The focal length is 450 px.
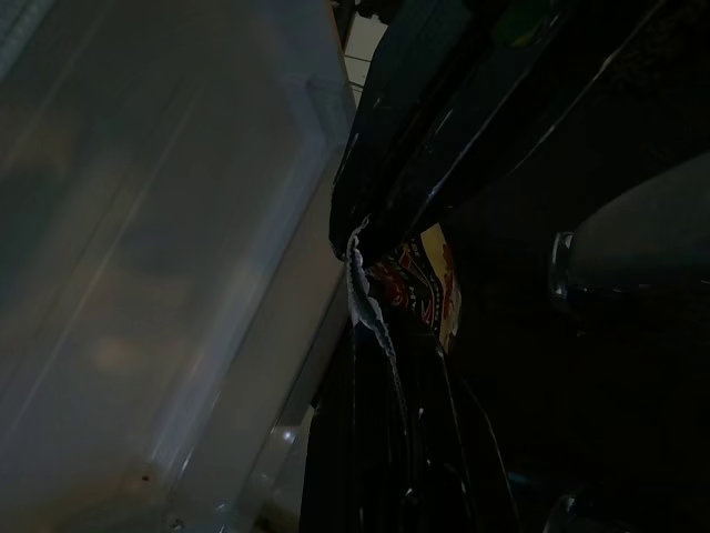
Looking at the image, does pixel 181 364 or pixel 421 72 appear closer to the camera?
pixel 421 72

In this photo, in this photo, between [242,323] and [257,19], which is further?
[242,323]

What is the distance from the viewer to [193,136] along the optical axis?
1.093ft

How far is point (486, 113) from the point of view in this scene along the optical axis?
0.211 ft

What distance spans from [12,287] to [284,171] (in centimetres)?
26.3

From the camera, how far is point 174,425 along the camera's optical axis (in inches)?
16.34

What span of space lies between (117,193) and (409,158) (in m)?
0.279

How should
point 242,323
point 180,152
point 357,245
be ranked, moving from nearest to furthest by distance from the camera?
point 357,245 → point 180,152 → point 242,323

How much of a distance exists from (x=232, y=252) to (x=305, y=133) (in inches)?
5.70

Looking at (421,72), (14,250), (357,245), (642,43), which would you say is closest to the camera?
(421,72)

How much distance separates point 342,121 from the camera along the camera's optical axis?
428 mm

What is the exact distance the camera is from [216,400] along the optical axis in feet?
1.410

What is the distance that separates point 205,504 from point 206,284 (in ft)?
0.680

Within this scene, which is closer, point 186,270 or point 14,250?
point 14,250

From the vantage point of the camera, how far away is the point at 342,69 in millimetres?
365

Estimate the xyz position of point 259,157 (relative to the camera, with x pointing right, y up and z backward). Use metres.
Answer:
(-0.090, 0.100, -0.412)

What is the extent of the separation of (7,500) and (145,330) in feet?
0.453

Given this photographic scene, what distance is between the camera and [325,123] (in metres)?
0.442

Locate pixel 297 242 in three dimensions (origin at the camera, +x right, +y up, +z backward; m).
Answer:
(-0.061, 0.024, -0.465)

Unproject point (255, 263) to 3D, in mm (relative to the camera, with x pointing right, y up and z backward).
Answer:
(-101, 1, -445)

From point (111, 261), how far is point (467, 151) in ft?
1.011

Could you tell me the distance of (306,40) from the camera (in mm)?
345

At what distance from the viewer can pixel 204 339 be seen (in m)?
0.424
